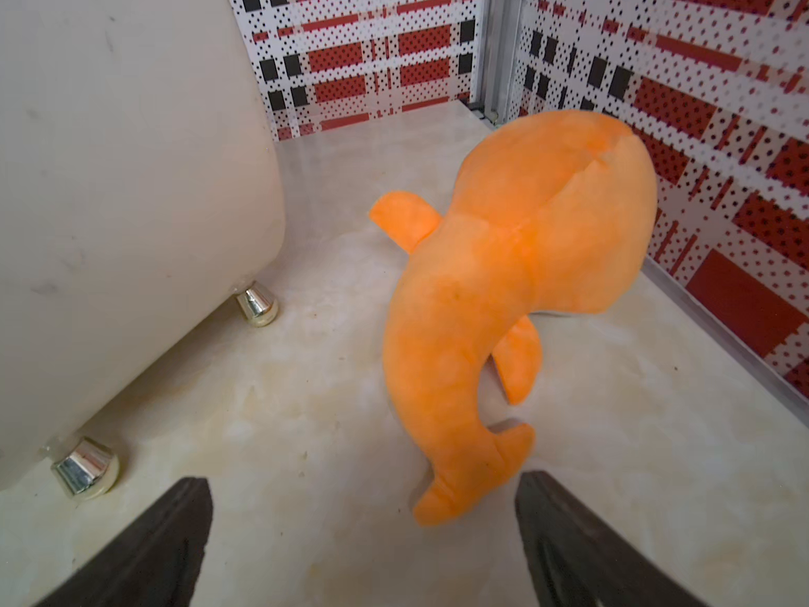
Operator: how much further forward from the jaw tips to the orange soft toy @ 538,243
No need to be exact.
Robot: 0.11 meters
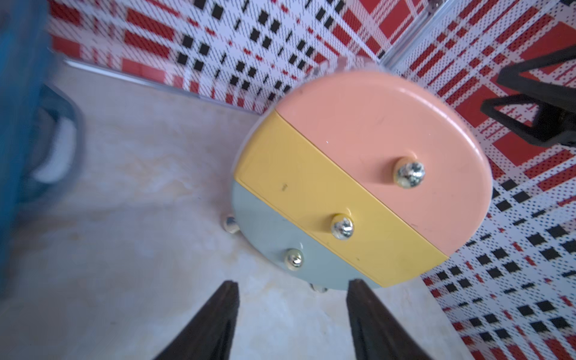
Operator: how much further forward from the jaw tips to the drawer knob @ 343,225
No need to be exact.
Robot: 0.08 meters
